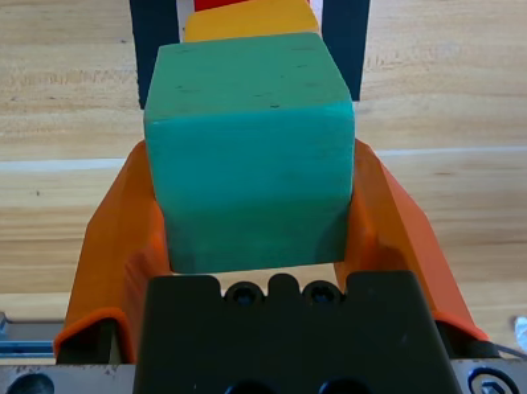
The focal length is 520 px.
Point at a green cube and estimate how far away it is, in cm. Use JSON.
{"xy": [246, 148], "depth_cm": 11.0}
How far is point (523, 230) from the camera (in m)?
0.279
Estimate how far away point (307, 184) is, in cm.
11.4
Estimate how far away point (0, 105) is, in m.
0.245
